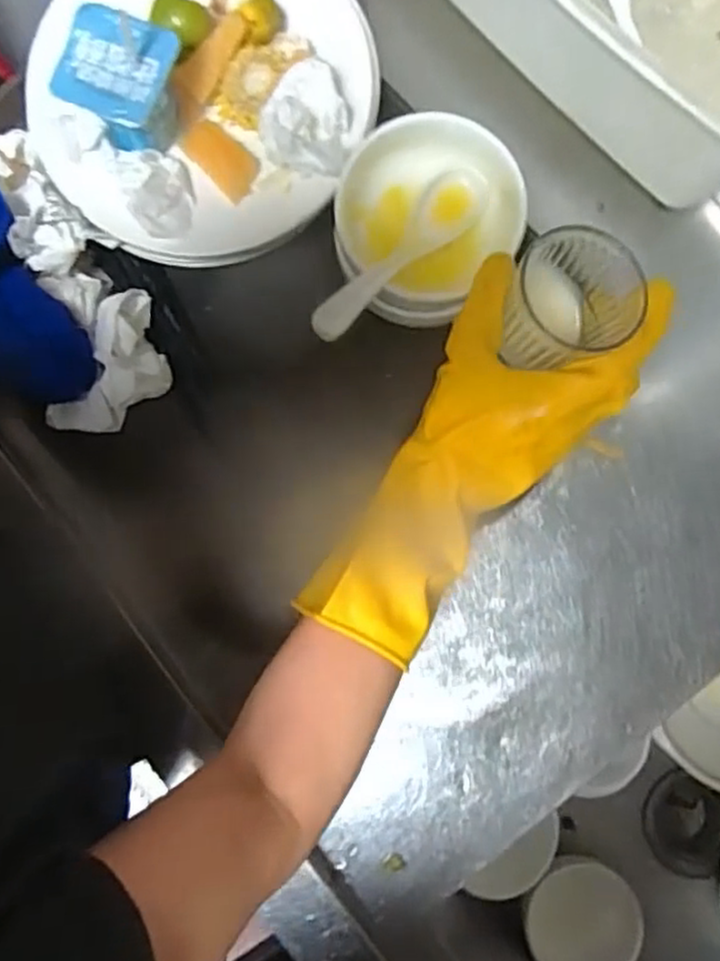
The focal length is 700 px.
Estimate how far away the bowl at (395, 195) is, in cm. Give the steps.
Edges: (430, 112), (430, 327)
Actual span ≈ 13.6 cm
Span in the image = 327 − 112 = 215 px
Distance from the camera = focal length × actual span / span in the image = 700 × 13.6 / 215 = 44.3 cm
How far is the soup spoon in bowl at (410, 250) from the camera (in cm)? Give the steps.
Edges: (317, 337), (478, 176)
Actual span ≈ 13.7 cm
Span in the image = √((478 − 317)² + (337 − 176)²) = 228 px
Distance from the camera = focal length × actual span / span in the image = 700 × 13.7 / 228 = 42.1 cm
